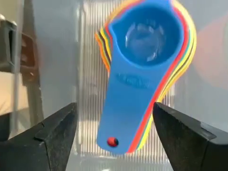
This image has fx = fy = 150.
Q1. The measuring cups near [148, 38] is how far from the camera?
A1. 5.7in

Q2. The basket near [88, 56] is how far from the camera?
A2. 7.8in

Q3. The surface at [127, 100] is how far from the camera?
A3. 5.2in

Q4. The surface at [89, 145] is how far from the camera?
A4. 7.7in

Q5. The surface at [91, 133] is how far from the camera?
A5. 7.7in

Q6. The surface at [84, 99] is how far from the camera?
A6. 7.8in

